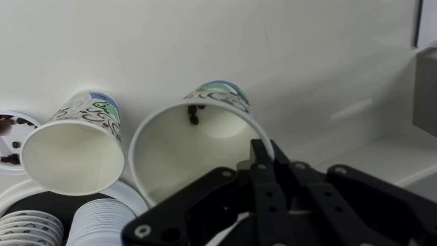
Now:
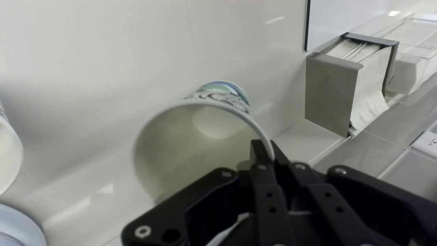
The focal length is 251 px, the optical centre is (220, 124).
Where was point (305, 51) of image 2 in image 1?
[415, 47]
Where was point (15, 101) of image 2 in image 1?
[127, 110]
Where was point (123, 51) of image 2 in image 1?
[204, 67]
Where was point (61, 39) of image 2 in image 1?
[157, 62]
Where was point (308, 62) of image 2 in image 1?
[419, 59]
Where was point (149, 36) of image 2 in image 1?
[226, 52]
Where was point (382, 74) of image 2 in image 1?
out of view
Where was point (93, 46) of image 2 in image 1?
[179, 66]
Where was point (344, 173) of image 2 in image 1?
on the gripper
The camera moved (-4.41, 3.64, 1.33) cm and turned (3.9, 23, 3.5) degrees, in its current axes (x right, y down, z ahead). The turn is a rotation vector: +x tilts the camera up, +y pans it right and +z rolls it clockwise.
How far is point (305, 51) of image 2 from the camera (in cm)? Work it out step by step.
Same point in image 1: (415, 47)
Lens distortion: small
Without the rotation = (415, 47) rotated by (-3.9, -23, -3.5) degrees = (281, 71)
Disparity in x = 281 − 305 = -24 px
Pixels from centre = 281 − 220 = 61 px
Depth = (focal length × move right − pixels from centre × move ahead) ÷ disparity = (251 × (-4.41) − 61 × 1.33) ÷ (-24) = (-1106.91 − 81.13) ÷ (-24) = -1188.04 ÷ (-24) = 49.5 cm
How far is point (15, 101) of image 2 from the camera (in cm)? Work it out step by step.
Same point in image 1: (127, 110)
Lens distortion: small
Without the rotation = (127, 110) rotated by (-3.9, -23, -3.5) degrees = (-17, 137)
Disparity in y = 137 − 101 = 36 px
Pixels from centre = 137 − 124 = 13 px
Depth = (focal length × move down − pixels from centre × move ahead) ÷ disparity = (251 × 3.64 − 13 × 1.33) ÷ 36 = (913.64 − 17.29) ÷ 36 = 896.35 ÷ 36 = 24.9 cm
